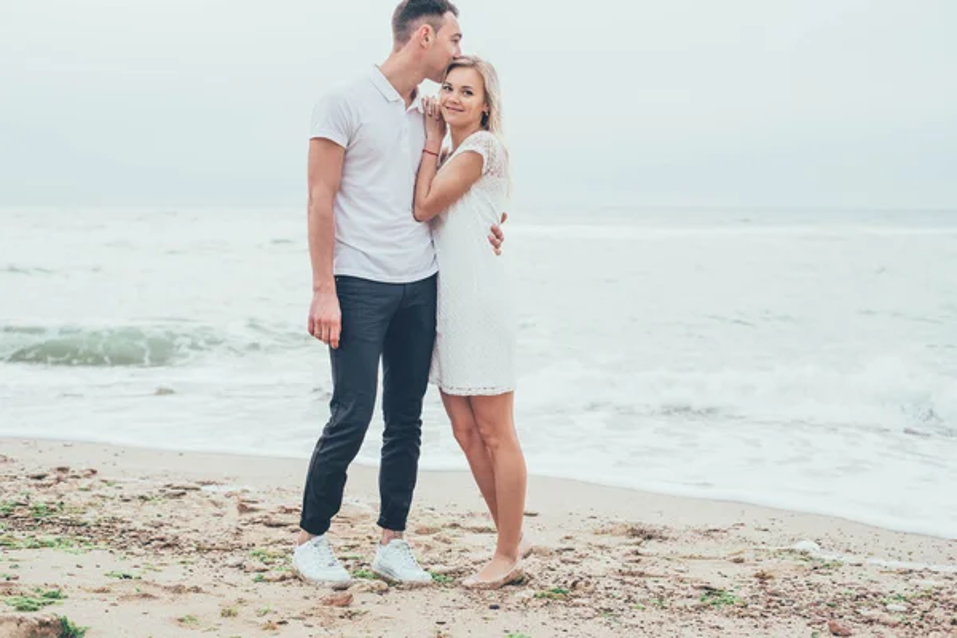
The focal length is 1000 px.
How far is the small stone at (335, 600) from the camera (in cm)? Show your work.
Endpoints: (320, 599), (353, 599)
Real span ≈ 10.7 cm
Apparent span = 353 - 320 = 33 px
Depth = focal length * real span / apparent span = 1000 * 10.7 / 33 = 324.2 cm
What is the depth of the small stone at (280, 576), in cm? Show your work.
Endpoints: (263, 576), (293, 575)
Real span ≈ 10.8 cm
Apparent span = sqrt((293 - 263)^2 + (576 - 575)^2) = 30 px
Depth = focal length * real span / apparent span = 1000 * 10.8 / 30 = 360.0 cm
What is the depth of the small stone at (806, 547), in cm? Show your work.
Endpoints: (791, 545), (821, 549)
Real span ≈ 13.6 cm
Apparent span = sqrt((821 - 791)^2 + (549 - 545)^2) = 30 px
Depth = focal length * real span / apparent span = 1000 * 13.6 / 30 = 453.3 cm
